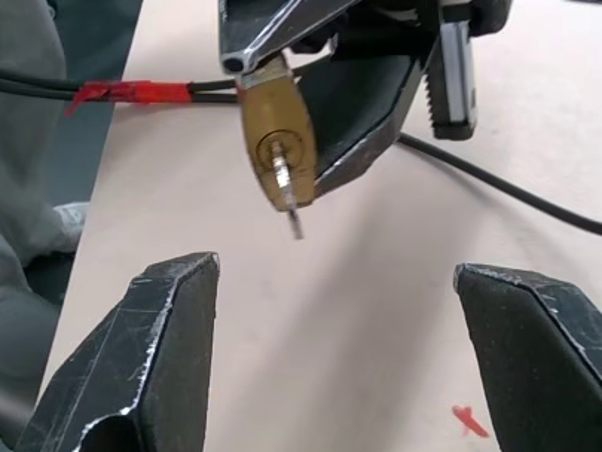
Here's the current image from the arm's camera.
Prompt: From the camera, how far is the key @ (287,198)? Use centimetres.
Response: 9.5cm

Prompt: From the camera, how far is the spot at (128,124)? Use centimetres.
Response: 32.7cm

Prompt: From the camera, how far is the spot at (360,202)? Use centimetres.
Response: 29.4cm

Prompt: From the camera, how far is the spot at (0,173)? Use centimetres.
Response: 81.7cm

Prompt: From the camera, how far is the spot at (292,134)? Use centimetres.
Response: 9.8cm

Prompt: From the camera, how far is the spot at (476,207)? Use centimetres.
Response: 29.5cm

